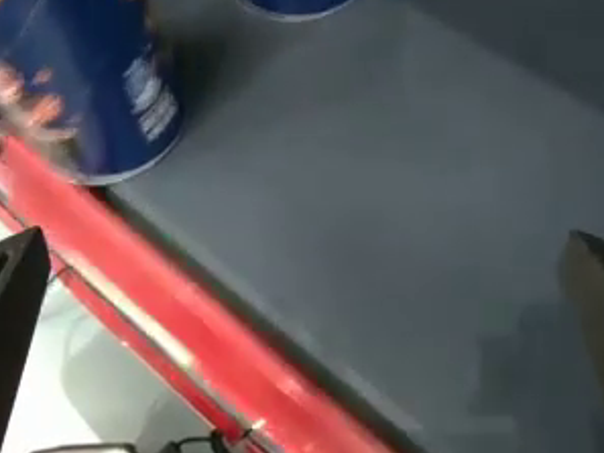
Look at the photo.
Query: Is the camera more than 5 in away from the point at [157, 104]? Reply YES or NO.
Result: YES.
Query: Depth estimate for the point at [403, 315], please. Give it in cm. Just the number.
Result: 22.2
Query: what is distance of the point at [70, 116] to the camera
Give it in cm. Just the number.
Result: 21.9
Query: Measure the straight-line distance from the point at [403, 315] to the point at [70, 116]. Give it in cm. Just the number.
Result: 12.8
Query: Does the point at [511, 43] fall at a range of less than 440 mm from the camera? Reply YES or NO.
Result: YES.
